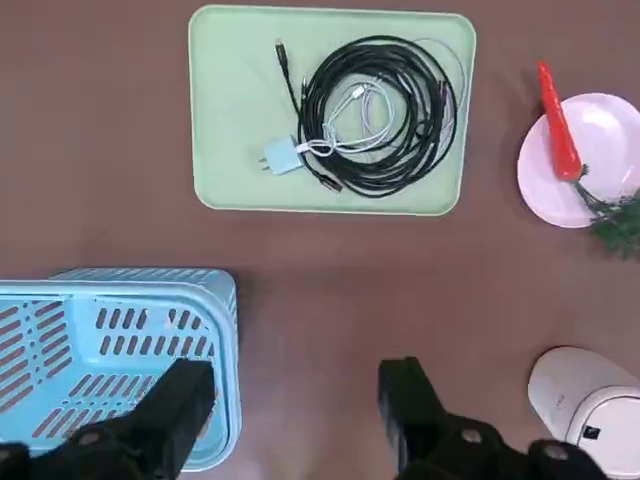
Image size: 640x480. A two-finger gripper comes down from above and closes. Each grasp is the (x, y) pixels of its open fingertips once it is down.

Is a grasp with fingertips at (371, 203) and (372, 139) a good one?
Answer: Yes

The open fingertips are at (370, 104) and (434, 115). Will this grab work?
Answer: No

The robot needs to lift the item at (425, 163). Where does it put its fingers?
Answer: [[392, 128], [438, 169]]

